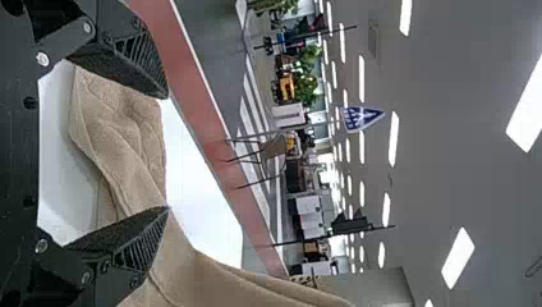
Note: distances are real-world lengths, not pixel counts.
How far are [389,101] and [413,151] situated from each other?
120.5 cm

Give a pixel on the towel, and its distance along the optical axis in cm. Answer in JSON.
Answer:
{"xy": [120, 120], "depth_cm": 38.3}

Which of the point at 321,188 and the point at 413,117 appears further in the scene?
the point at 321,188

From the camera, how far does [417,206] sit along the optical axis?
4716 mm

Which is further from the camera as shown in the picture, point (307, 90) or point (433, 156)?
point (307, 90)

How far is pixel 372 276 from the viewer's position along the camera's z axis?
5.993m

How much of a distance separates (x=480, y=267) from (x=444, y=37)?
2.684m

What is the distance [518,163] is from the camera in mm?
2345

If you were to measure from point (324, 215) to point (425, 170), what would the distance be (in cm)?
495.8

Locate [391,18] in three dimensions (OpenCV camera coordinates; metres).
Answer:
(1.933, -2.145, 4.401)

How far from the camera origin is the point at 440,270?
4.213m

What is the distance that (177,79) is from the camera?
2.496m

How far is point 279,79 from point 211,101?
543.8cm

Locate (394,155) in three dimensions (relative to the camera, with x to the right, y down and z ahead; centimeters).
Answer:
(242.2, 6.0, 542.9)

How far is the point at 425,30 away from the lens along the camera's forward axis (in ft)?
11.204

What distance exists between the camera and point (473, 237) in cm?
323.3

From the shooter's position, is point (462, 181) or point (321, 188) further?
point (321, 188)

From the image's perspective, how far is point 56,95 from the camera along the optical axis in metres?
0.311
